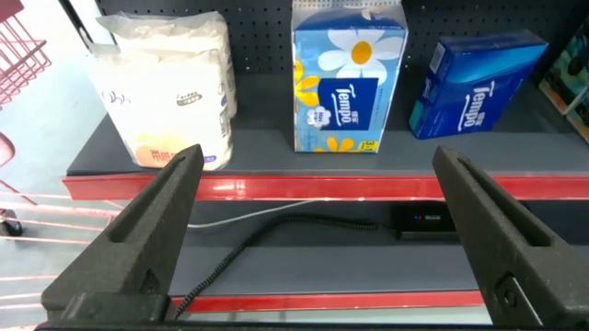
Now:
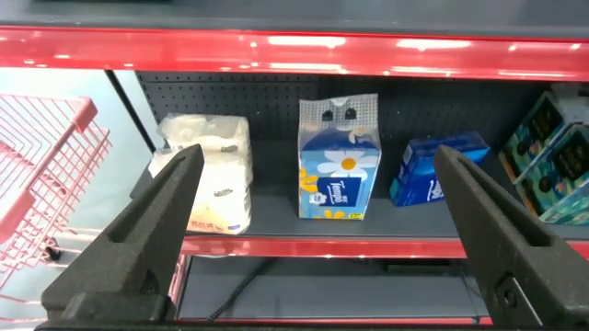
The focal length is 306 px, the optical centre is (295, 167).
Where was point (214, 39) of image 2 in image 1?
out of view
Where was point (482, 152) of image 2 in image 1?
[539, 49]
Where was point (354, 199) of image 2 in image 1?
[368, 118]
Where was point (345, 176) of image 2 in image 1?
[356, 75]
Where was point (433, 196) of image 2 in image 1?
[466, 123]
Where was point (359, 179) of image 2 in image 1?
[375, 82]
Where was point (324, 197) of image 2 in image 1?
[327, 114]
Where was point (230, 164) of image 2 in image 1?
[197, 58]
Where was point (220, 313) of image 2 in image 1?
[202, 289]
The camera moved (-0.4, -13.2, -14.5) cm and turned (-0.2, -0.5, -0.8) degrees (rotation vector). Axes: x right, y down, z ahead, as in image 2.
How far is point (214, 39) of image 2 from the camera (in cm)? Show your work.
Same point in image 1: out of view, so can't triangulate
Depth by eye ≈ 30.6 cm
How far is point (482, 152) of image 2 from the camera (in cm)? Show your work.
Same point in image 1: (539, 49)
Lens distortion: small
Without the rotation = (539, 49) rotated by (0.2, 0.5, 0.8) degrees = (545, 50)
Disparity in y = 50 - 152 = -102 px
Pixels from centre = 50 - 167 = -117 px
Depth = (focal length × move down - pixels from centre × move ahead) / disparity = (306 × (-13.2) - (-117) × (-14.5)) / (-102) = (-4039.2 - 1696.5) / (-102) = -5735.7 / (-102) = 56.2 cm
